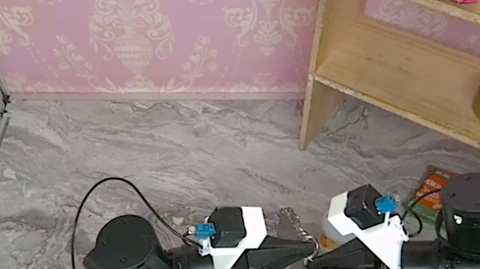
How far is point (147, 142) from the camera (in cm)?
115.6
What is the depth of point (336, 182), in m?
1.09
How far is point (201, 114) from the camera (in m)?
1.21
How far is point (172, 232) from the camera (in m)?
0.53
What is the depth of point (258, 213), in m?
0.52
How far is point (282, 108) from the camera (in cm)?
122.4
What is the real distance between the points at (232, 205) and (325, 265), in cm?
46.1
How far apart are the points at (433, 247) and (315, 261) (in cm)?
12.6
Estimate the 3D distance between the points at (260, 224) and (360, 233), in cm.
9.8
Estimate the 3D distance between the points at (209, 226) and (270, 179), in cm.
58.8
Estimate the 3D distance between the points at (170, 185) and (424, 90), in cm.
49.8
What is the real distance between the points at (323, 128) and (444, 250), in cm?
64.6
